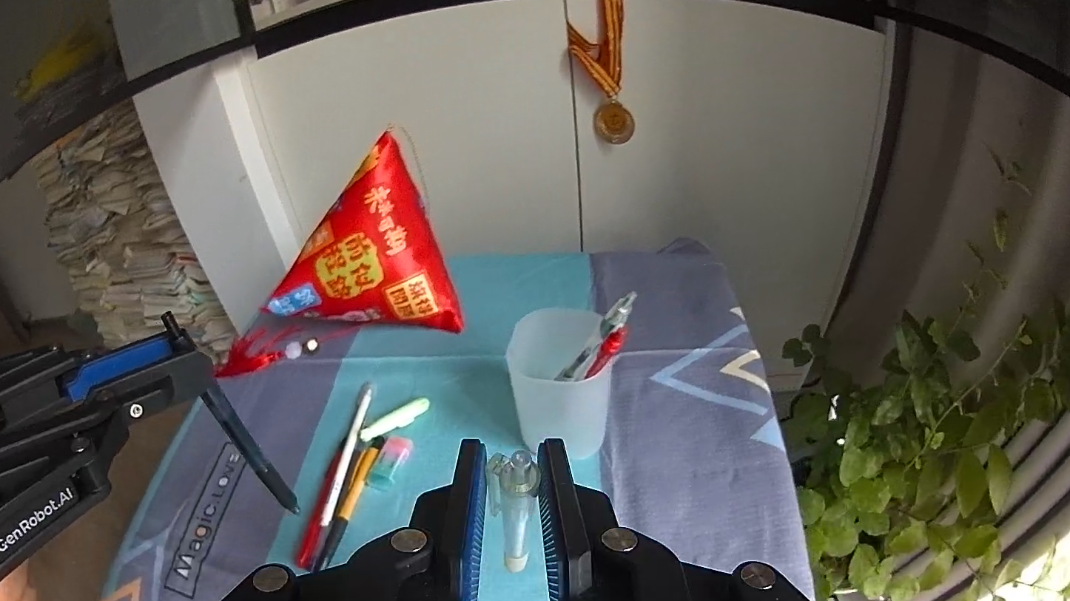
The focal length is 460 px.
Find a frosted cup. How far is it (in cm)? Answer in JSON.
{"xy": [570, 411], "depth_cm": 29.5}
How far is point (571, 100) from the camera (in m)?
0.597
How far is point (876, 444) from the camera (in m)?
0.401
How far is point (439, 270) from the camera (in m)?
0.449
